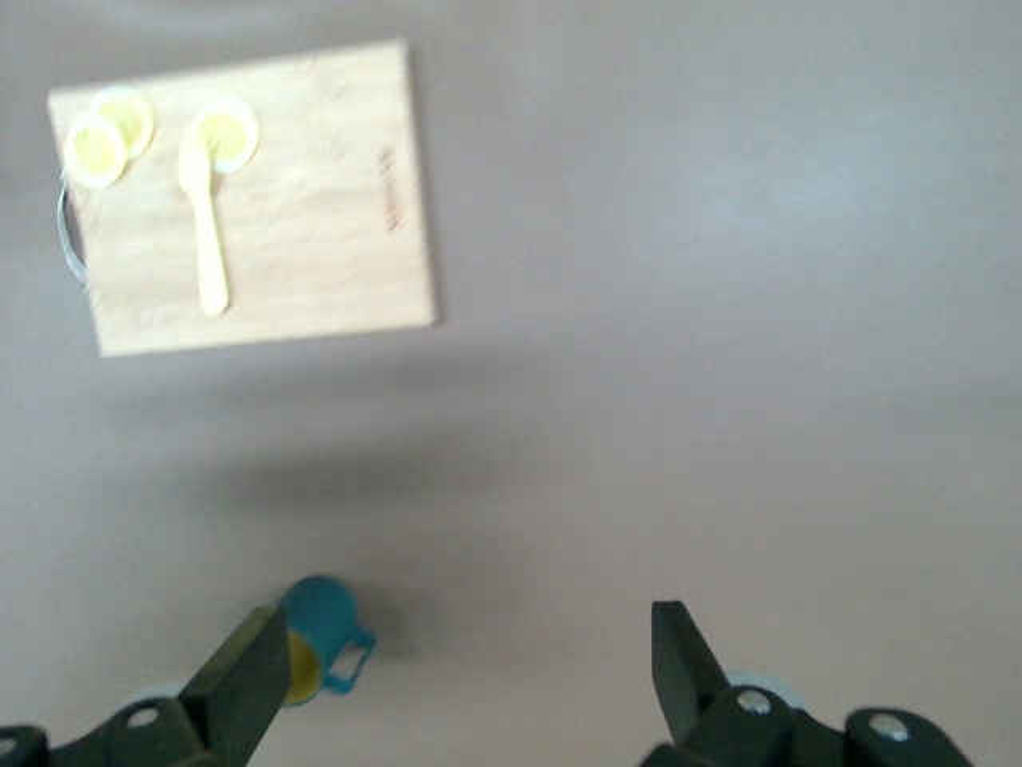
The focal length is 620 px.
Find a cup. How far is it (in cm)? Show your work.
Pixel: (324, 630)
Edges: (326, 577), (331, 690)
Apparent span = √((331 − 326)² + (690 − 577)²) = 113 px
Physical span ≈ 10.9 cm
Distance from the camera = focal length × physical span ÷ apparent span = 620 × 10.9 ÷ 113 = 59.8 cm
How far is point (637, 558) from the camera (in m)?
0.589
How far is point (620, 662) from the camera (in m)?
0.609
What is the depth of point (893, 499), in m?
0.551
